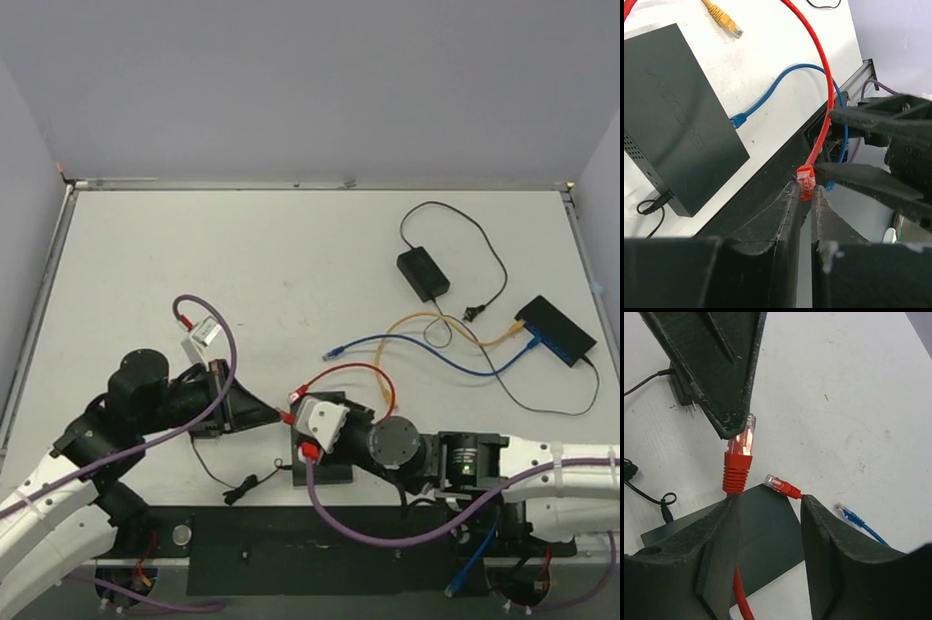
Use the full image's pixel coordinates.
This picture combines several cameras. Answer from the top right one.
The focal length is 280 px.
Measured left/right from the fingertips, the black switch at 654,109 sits 5.4 inches to the left.
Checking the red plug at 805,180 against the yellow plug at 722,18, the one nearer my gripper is the red plug.
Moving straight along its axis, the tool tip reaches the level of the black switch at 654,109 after 4.0 inches.
